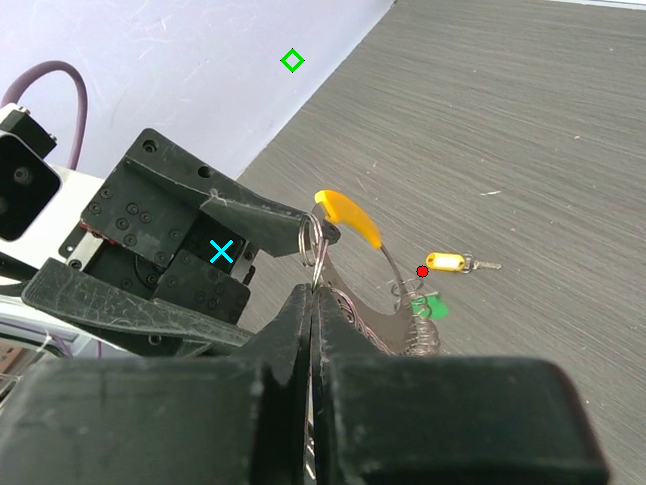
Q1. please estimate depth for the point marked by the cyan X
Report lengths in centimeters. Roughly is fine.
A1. It's about 24 cm away.

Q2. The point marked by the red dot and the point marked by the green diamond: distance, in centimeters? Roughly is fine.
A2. Straight line: 52 cm.

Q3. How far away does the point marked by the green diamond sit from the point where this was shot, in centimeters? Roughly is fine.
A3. Somewhere near 79 cm.

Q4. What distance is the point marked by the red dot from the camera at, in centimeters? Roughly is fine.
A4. Roughly 51 cm.

